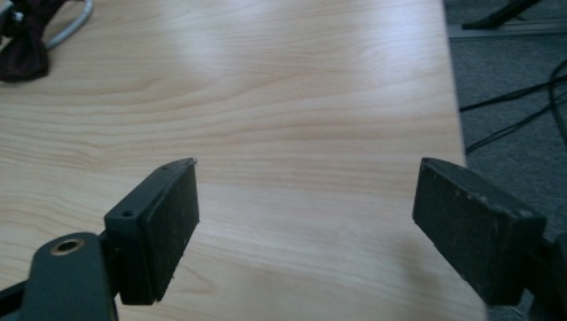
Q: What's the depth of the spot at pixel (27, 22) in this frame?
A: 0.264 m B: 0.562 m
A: A: 0.264 m
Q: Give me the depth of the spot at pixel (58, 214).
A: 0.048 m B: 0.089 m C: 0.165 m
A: C: 0.165 m
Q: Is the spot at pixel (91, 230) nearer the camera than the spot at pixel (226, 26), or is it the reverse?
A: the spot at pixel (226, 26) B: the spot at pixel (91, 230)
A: B: the spot at pixel (91, 230)
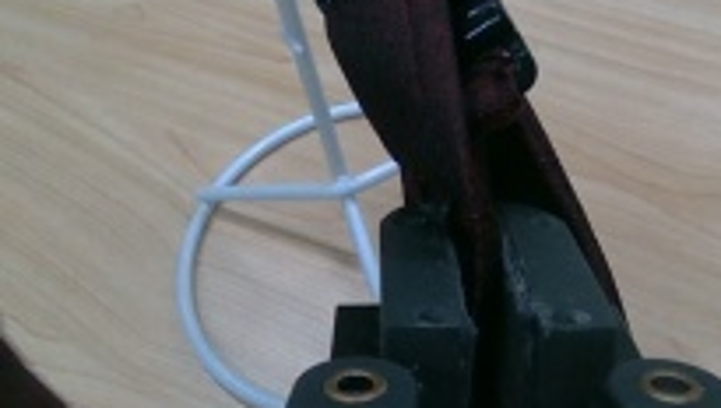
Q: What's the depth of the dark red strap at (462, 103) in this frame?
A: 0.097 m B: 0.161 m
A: A: 0.097 m
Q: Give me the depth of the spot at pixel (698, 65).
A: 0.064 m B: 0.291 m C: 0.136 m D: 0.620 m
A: B: 0.291 m
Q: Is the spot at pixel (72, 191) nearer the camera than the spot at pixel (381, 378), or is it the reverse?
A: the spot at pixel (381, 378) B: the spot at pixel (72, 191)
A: A: the spot at pixel (381, 378)
